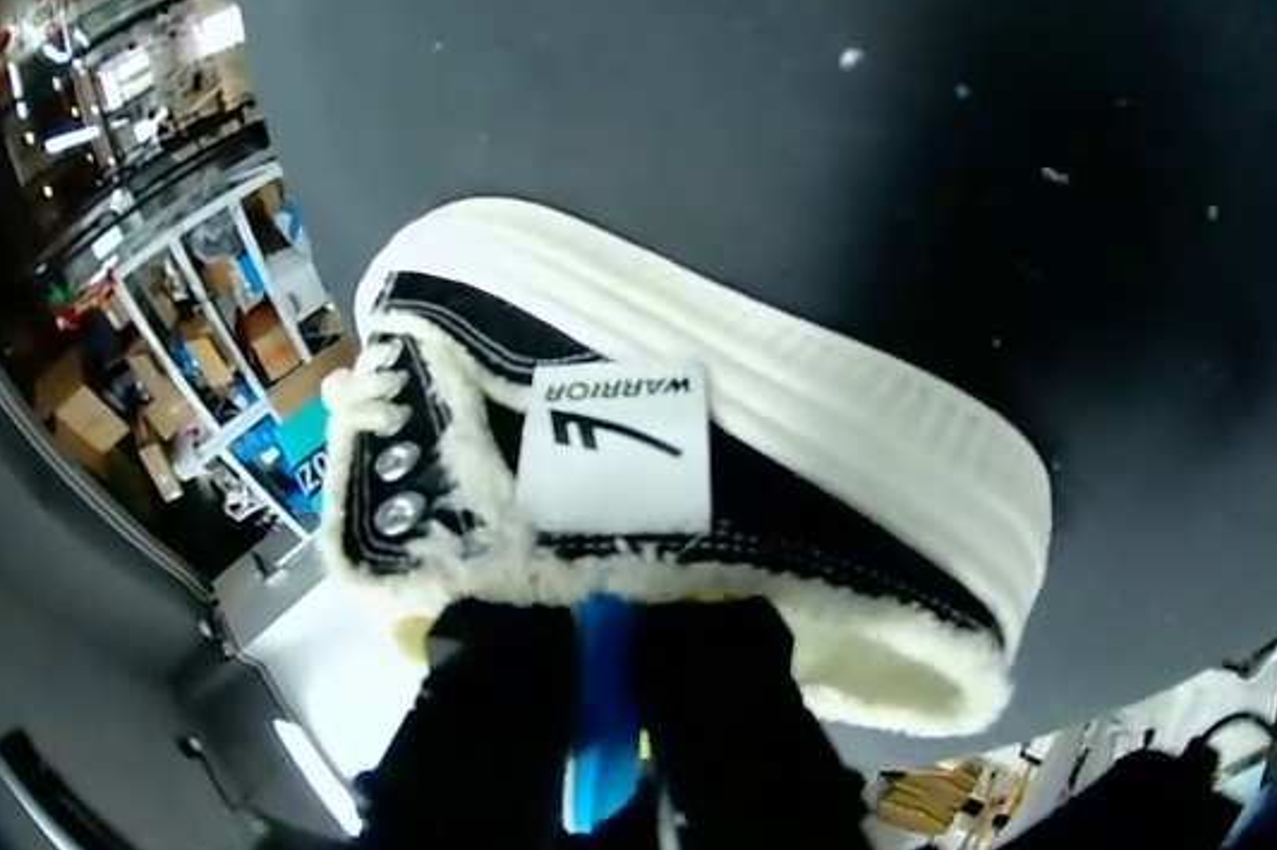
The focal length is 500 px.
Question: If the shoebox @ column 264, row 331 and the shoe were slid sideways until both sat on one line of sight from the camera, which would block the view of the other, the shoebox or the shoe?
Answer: the shoe

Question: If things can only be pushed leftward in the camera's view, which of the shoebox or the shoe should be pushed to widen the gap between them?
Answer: the shoebox

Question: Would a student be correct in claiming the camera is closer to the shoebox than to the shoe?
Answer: no

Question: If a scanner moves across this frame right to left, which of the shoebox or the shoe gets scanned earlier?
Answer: the shoe

